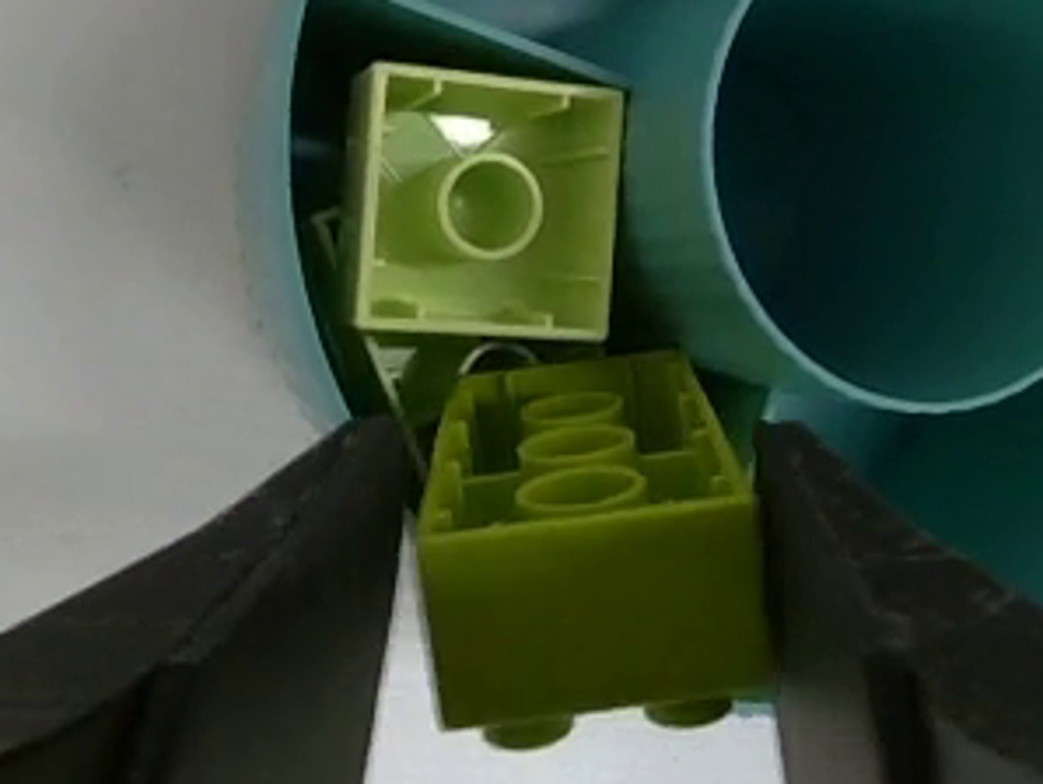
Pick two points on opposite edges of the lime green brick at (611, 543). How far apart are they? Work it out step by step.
Real size ≈ 3.0 cm
Endpoints: (422, 568), (758, 524)
Size in pixels = sqrt((758 - 422)^2 + (568 - 524)^2) = 339 px
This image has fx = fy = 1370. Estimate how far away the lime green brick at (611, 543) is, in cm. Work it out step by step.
Distance = focal length * real size / size in pixels = 1370 * 3.0 / 339 = 12.1 cm
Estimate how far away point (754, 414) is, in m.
0.17
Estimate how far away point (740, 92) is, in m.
0.24
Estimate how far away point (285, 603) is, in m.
0.10
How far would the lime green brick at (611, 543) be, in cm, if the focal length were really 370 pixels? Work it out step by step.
Distance = focal length * real size / size in pixels = 370 * 3.0 / 339 = 3.3 cm
